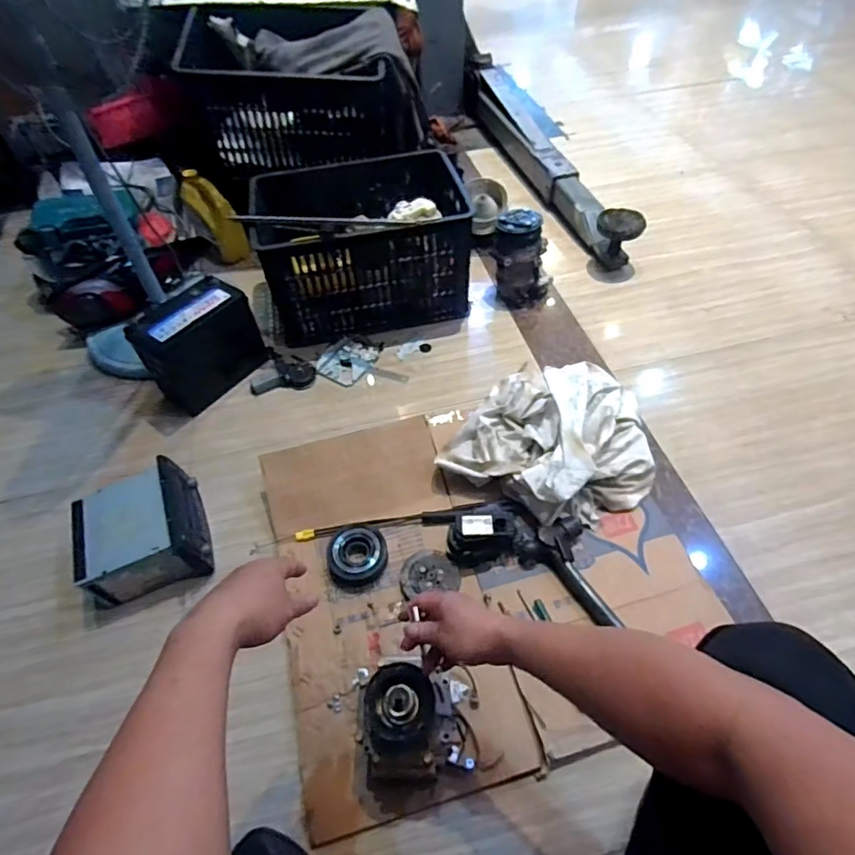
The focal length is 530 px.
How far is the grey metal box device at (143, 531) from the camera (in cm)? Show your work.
Edges: (72, 552), (204, 508)
Real size ≈ 24.3 cm
Size in the image = √((204 − 72)² + (552 − 508)²) = 139 px
Depth = focal length × real size / size in the image = 530 × 24.3 / 139 = 92.7 cm
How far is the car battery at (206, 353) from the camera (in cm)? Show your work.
Edges: (144, 367), (247, 297)
Real size ≈ 27.8 cm
Size in the image = √((247 − 144)² + (367 − 297)²) = 125 px
Depth = focal length × real size / size in the image = 530 × 27.8 / 125 = 117.9 cm
